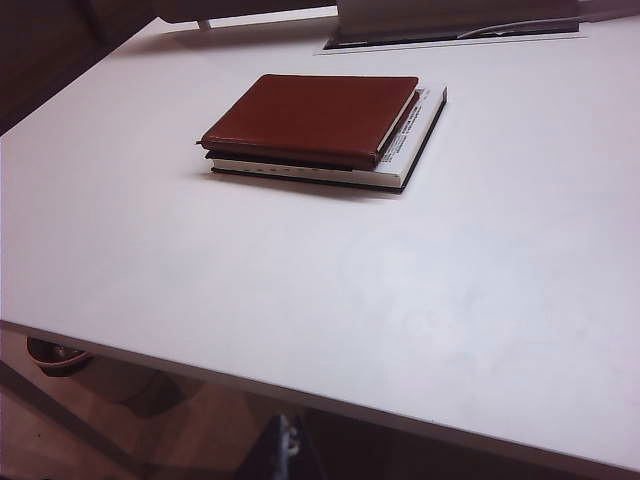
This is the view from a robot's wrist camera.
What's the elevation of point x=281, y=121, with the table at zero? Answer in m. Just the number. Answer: 0.045
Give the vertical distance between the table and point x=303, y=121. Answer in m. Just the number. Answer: 0.045
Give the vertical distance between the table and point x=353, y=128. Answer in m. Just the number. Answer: 0.045
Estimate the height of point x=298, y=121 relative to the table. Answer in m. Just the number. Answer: 0.045
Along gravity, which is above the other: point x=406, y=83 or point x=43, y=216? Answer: point x=406, y=83
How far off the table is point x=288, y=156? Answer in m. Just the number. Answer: 0.032
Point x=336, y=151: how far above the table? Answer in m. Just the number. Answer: 0.043
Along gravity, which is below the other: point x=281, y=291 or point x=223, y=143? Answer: point x=281, y=291
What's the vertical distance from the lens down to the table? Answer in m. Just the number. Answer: 0.296
